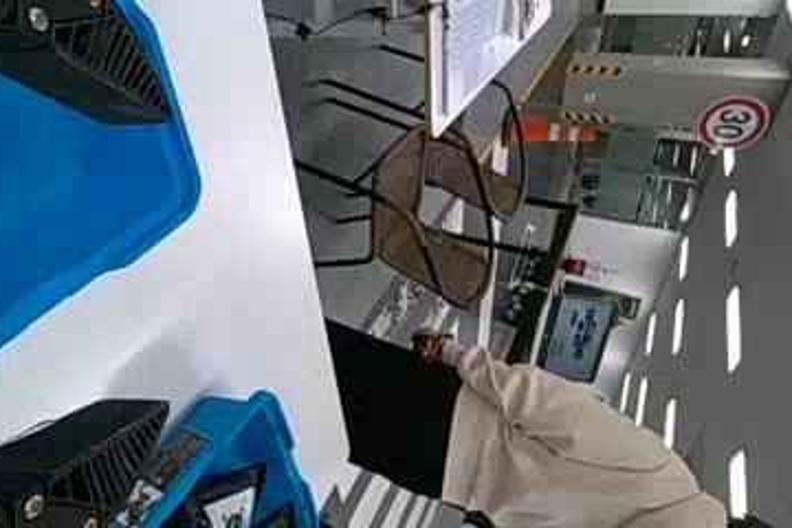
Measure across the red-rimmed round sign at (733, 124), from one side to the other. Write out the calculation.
Physical size ≈ 43.1 cm
Opposite edges: (733, 97), (733, 148)
Size in pixels = 148 − 97 = 51 px
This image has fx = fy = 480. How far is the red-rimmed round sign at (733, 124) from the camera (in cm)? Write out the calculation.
Distance = focal length × physical size / size in pixels = 480 × 43.1 / 51 = 405.6 cm
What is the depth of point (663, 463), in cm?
97.7
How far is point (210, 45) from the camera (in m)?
0.39
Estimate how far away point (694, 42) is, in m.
7.91
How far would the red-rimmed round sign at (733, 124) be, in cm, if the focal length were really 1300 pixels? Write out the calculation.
Distance = focal length × physical size / size in pixels = 1300 × 43.1 / 51 = 1098.6 cm
